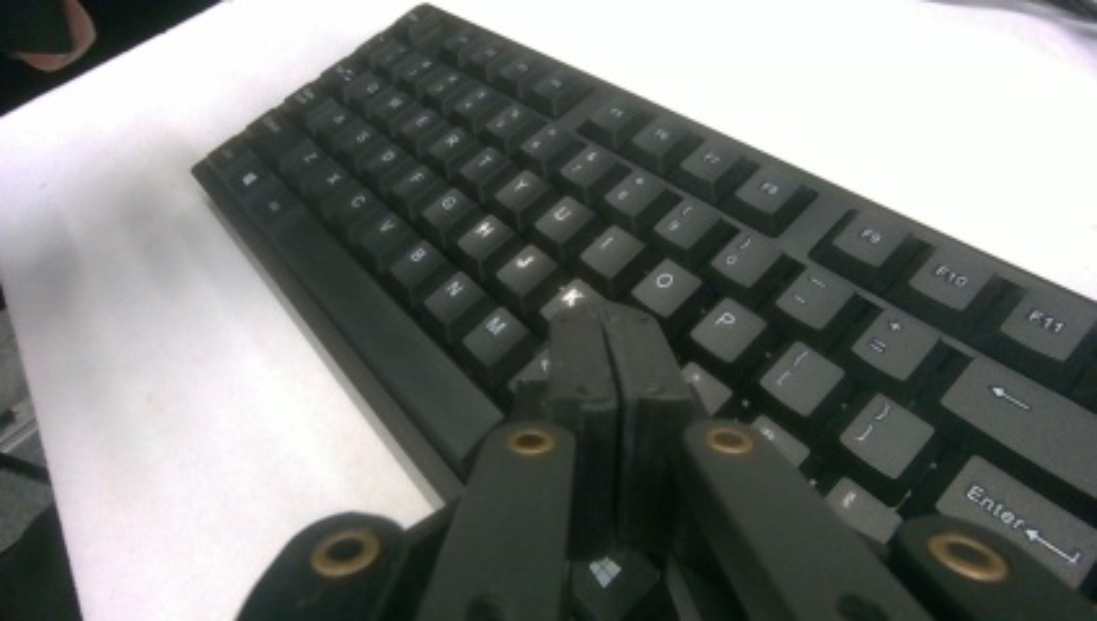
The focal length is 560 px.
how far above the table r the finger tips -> 1.7 inches.
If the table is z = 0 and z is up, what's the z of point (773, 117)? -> 0.0 inches.
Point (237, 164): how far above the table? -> 0.7 inches.
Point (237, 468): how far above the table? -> 0.0 inches.
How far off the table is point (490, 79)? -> 0.8 inches.
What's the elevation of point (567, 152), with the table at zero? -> 0.8 inches.
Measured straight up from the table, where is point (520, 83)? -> 0.9 inches.
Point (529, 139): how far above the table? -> 0.9 inches.
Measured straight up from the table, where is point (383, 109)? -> 0.8 inches.
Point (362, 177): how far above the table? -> 0.6 inches.
